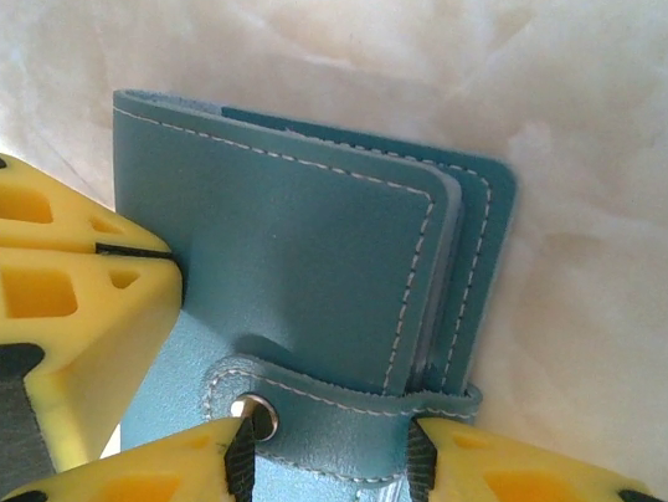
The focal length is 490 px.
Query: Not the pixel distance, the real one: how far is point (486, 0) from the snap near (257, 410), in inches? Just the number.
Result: 3.2
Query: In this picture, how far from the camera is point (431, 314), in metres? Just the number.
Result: 0.082
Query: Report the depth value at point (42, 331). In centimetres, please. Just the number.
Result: 6.8
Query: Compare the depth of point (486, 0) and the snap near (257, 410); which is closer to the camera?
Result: point (486, 0)
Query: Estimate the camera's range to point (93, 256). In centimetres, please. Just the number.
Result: 8.5
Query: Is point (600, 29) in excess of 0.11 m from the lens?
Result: no
